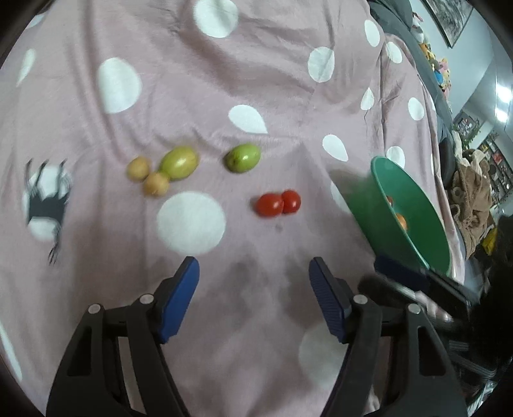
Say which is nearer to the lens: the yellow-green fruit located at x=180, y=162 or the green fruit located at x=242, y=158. yellow-green fruit
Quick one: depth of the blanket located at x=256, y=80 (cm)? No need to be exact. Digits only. 25
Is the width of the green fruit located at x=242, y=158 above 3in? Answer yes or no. No.
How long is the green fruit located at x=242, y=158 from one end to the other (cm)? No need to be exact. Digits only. 5
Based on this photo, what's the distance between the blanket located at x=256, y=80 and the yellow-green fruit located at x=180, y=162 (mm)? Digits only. 177
